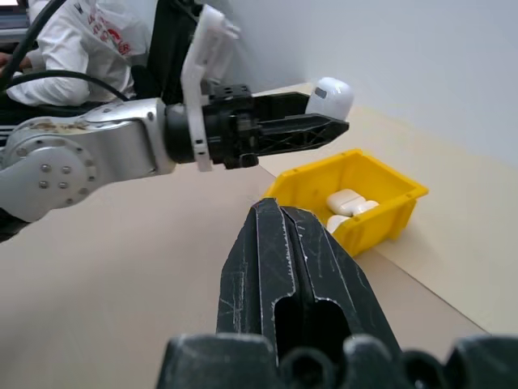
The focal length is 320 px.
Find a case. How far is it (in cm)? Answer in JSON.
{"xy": [330, 97], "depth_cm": 24.6}
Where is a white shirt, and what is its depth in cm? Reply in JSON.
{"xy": [77, 41], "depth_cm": 103.9}
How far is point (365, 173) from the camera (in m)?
0.438
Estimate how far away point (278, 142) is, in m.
0.252
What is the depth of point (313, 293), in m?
0.059
